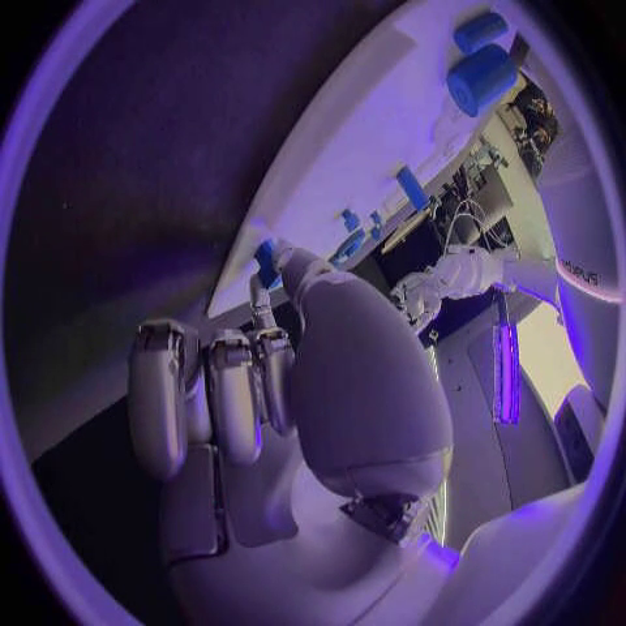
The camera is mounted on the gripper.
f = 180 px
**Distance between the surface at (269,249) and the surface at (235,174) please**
5.4 cm

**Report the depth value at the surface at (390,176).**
13.4 cm

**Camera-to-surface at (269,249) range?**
12.2 cm

